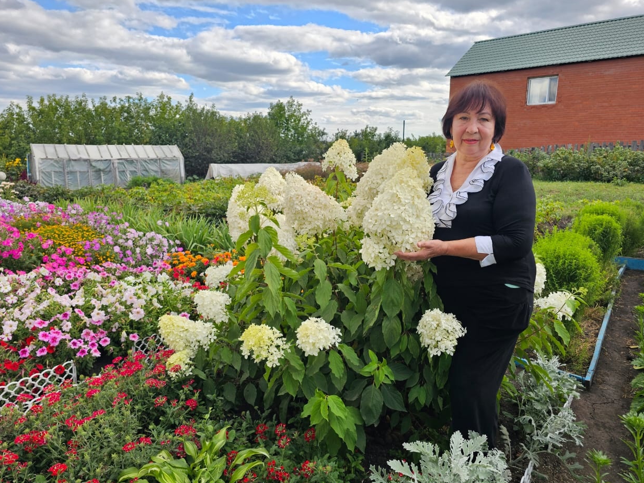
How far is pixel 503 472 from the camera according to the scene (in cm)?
225

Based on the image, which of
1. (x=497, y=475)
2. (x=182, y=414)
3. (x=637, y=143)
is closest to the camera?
(x=497, y=475)

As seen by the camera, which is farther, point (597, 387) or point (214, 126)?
point (214, 126)

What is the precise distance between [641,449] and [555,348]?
1.45m

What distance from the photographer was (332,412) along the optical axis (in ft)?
6.28

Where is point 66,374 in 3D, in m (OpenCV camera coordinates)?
(-1.77, 0.92, 3.07)

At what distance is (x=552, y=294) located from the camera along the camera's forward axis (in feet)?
9.25

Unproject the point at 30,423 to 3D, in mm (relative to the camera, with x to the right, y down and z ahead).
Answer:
(-1425, 886, 2168)

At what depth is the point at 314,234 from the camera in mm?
2472

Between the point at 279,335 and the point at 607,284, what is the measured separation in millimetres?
5280

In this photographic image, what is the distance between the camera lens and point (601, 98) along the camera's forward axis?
711 inches

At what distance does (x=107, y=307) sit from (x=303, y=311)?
1.97 meters

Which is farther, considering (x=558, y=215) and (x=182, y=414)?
(x=558, y=215)

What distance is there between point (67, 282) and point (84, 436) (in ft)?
8.15

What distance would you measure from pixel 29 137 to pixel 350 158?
3510cm

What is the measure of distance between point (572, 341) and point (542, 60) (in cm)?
1896

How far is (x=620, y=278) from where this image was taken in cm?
639

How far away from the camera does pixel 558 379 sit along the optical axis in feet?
9.83

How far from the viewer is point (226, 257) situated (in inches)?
206

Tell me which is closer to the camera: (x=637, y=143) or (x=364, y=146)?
(x=637, y=143)

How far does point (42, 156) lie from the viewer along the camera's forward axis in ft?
62.2

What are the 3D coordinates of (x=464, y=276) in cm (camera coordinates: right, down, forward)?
(68, 17, 213)

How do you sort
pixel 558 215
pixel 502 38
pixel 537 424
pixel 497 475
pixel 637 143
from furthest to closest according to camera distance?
pixel 502 38
pixel 637 143
pixel 558 215
pixel 537 424
pixel 497 475
